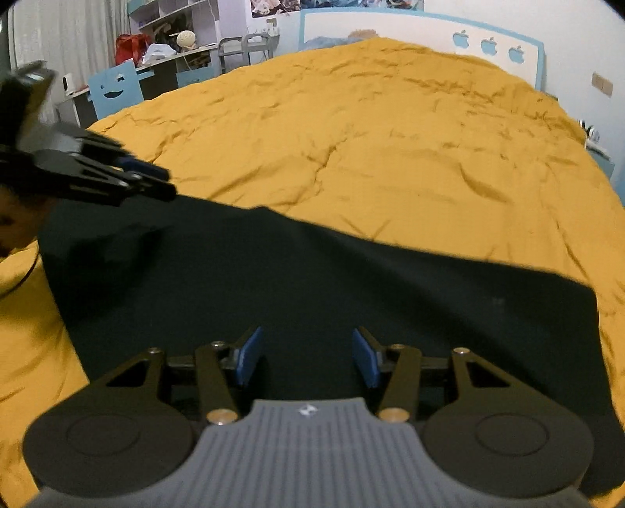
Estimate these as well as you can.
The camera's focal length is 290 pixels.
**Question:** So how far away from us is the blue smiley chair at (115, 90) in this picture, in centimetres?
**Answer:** The blue smiley chair at (115, 90) sits about 137.0 centimetres away.

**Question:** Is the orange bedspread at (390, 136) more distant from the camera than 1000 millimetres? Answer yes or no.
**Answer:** No.

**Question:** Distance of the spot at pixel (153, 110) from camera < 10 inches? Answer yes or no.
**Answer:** No.

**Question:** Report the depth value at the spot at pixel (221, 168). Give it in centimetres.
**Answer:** Somewhere near 38.8 centimetres.

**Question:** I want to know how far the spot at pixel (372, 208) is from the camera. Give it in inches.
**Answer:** It's roughly 11.4 inches from the lens.

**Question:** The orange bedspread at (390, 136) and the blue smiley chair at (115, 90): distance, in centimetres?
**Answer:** Close to 193.1 centimetres.

